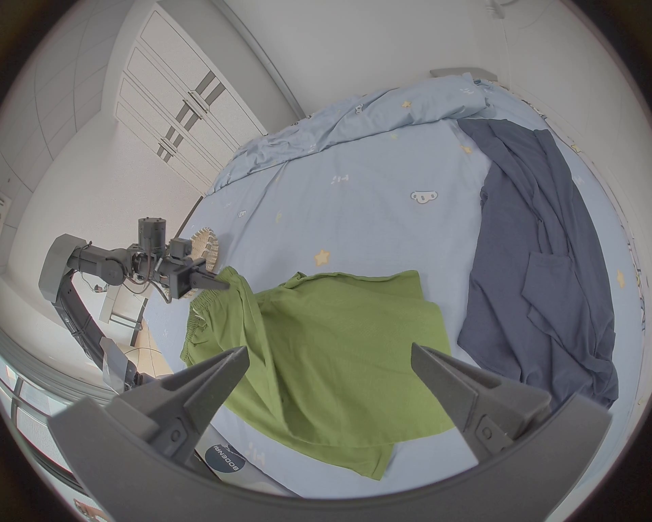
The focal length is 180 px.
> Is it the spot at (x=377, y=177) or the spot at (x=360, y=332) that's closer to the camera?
The spot at (x=360, y=332) is closest.
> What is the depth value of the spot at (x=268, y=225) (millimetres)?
The spot at (x=268, y=225) sits about 489 millimetres away.
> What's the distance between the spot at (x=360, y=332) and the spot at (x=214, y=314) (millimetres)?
Approximately 289 millimetres.
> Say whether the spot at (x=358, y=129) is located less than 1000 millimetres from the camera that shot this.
Yes.
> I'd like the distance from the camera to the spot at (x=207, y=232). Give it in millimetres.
Depth: 570 millimetres.
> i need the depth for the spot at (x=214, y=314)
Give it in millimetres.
I'd say 314 millimetres.
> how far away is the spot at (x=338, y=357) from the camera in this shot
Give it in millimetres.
Maybe 234 millimetres.
